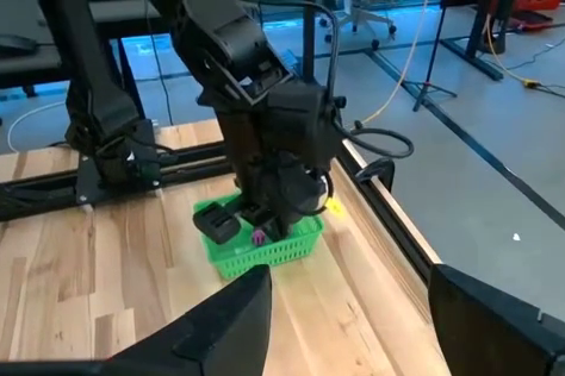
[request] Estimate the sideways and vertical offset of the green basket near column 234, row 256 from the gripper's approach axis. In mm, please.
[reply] You'd move 118 millimeters to the left and 164 millimeters down.
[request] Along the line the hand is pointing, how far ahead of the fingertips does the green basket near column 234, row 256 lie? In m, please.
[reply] It's 0.338 meters.
